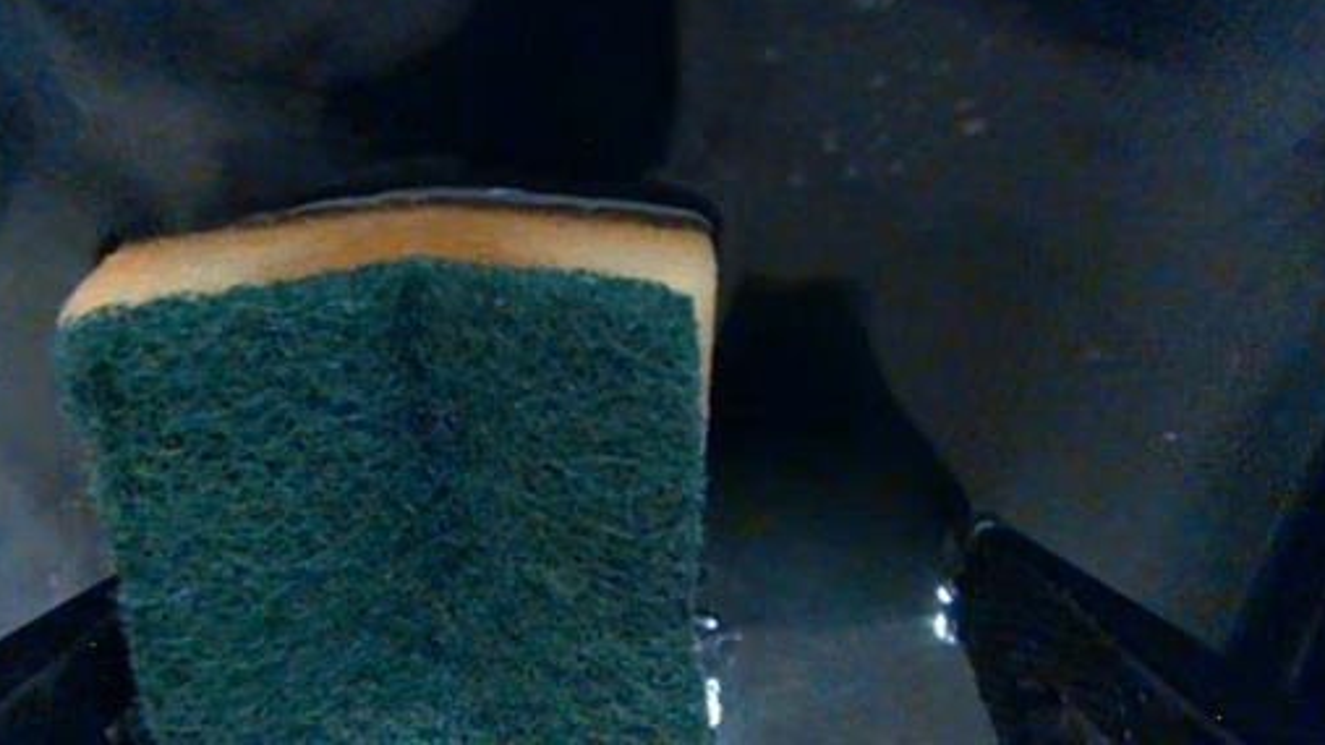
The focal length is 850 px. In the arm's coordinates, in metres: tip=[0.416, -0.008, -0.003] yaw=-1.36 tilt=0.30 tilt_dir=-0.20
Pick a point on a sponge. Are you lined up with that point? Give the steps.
Sponge: at (393, 487)
Going straight down, the gripper lands at: (602, 587)
Offset right in the image ≈ -0.021 m
Offset up in the image ≈ 0.019 m
Image right, in the arm's axes = (cos(yaw), sin(yaw)) = (cos(-1.36), sin(-1.36)) = (0.209, -0.978)
Image up, in the arm's axes = (-sin(yaw), cos(yaw)) = (0.978, 0.209)
Move = offset right × image right + offset up × image up = -0.021 × (0.209, -0.978) + 0.019 × (0.978, 0.209) = (0.014, 0.025) m
New position = tip + move = (0.416, -0.008) + (0.014, 0.025) = (0.430, 0.017) m
Length of the move = √(0.014² + 0.025²) = 0.029 m
Lined up (within 0.02 m)? 0.029 ≥ 0.02, so no
